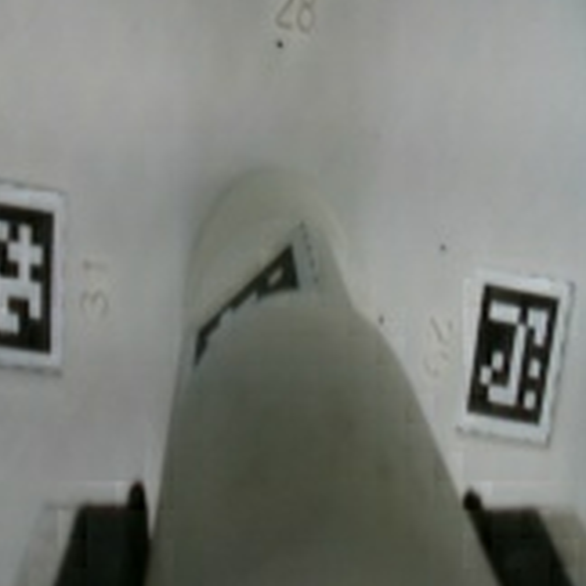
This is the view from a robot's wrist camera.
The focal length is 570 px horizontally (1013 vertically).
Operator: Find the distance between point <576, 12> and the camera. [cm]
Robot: Roughly 13.5 cm from the viewpoint.
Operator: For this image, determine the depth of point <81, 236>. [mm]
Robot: 132 mm or so.
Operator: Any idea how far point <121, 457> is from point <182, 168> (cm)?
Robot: Straight line: 4.5 cm.
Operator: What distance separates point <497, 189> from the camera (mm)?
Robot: Looks like 142 mm.
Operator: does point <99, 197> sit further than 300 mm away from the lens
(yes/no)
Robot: No
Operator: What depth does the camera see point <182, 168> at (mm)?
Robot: Maybe 132 mm.
